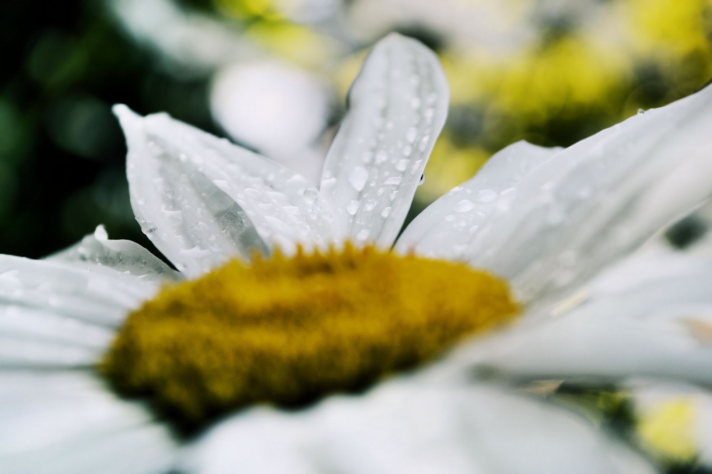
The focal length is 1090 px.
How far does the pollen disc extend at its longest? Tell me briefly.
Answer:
Looks like 2.2 cm.
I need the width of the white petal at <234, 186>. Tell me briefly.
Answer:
Approximately 1.0 cm.
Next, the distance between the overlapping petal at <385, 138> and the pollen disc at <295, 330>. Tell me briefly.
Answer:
2.6 cm
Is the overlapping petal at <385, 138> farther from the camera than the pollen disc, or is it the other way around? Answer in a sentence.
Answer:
The overlapping petal, it's more distant.
